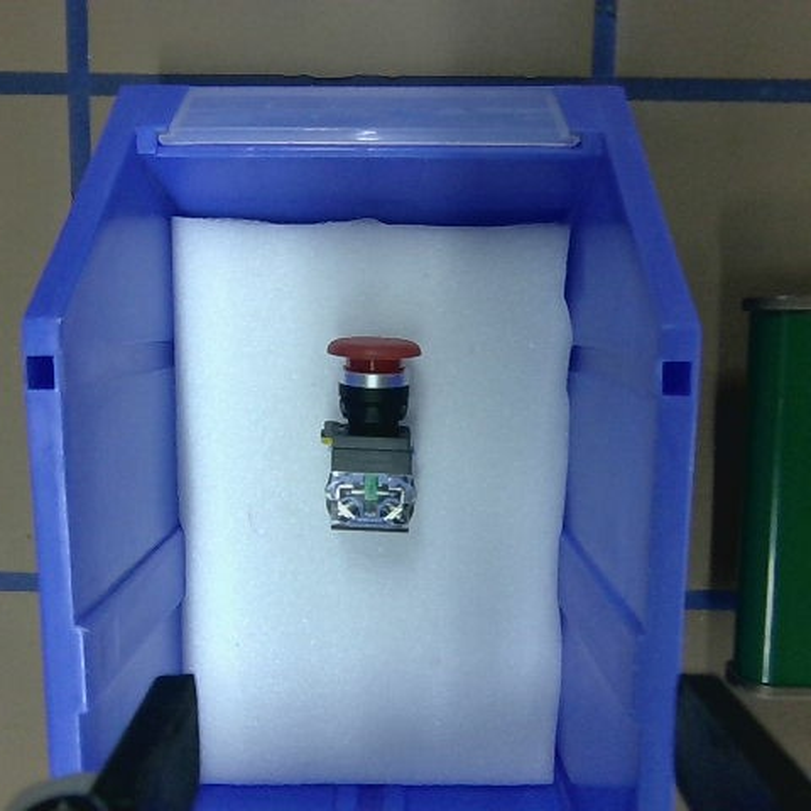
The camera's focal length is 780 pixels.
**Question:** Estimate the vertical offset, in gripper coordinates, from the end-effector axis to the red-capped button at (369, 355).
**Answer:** The TCP, moving up or down in the gripper's frame to center on the red-capped button at (369, 355), needs to go 6 cm up.

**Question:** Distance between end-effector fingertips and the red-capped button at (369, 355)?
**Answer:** The separation between the fingertips and the red-capped button at (369, 355) measures 17 cm.

